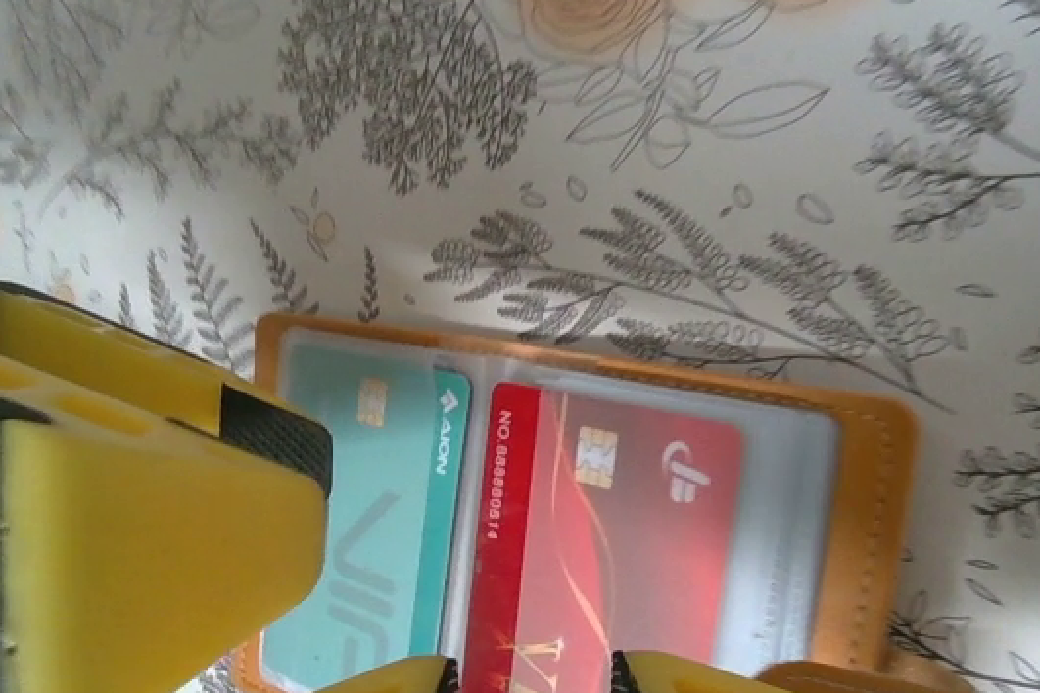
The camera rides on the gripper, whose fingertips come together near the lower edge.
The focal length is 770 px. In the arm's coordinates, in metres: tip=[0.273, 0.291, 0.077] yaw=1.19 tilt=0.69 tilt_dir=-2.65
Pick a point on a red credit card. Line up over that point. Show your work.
Red credit card: at (610, 496)
Going straight down, the gripper lands at: (684, 590)
Error right in the picture ≈ -0.015 m
Error up in the picture ≈ 0.016 m
Picture right, in the arm's axes = (cos(yaw), sin(yaw)) = (cos(1.19), sin(1.19)) = (0.372, 0.928)
Picture up, in the arm's axes = (-sin(yaw), cos(yaw)) = (-0.928, 0.372)
Move = error right × picture right + error up × picture up = -0.015 × (0.372, 0.928) + 0.016 × (-0.928, 0.372) = (-0.020, -0.008) m
New position = tip + move = (0.273, 0.291) + (-0.020, -0.008) = (0.253, 0.283) m
Length of the move = √((-0.020)² + (-0.008)²) = 0.022 m
Already lined up (within 0.02 m)? 0.022 ≥ 0.02, so no
